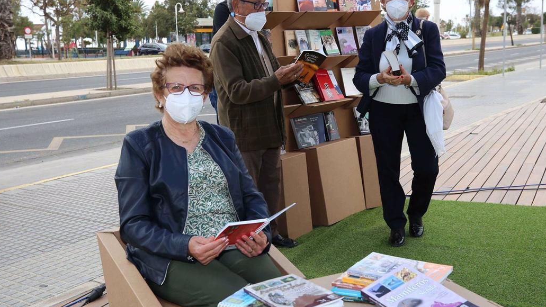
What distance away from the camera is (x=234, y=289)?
2381 millimetres

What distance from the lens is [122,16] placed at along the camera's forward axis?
1736 cm

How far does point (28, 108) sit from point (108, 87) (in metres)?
3.96

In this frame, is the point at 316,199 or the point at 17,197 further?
the point at 17,197

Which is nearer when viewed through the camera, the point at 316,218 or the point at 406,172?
the point at 316,218

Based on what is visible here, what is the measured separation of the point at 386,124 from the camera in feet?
13.7

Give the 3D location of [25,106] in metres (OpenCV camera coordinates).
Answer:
(-6.81, -1.29, 15.39)

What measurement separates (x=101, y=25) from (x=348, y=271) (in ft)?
54.3

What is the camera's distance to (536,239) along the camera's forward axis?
14.0 ft

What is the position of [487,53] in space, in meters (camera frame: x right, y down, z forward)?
(14.24, -6.66, 36.90)

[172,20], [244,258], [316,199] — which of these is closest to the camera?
[244,258]

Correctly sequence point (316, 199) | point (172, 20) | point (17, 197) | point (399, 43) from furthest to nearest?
point (172, 20)
point (17, 197)
point (316, 199)
point (399, 43)

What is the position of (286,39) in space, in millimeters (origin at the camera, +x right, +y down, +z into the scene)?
(116, -952, 4670)

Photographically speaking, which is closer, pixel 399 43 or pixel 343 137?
pixel 399 43

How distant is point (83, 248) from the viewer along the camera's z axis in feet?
15.2

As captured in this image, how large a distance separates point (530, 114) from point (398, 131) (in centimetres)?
741

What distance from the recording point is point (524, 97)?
13357 millimetres

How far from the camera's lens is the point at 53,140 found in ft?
33.8

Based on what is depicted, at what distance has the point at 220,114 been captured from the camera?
4130 mm

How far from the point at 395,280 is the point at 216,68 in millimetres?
2208

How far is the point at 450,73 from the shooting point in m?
22.3

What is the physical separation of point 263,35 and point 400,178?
303 cm

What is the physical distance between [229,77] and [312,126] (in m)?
1.36
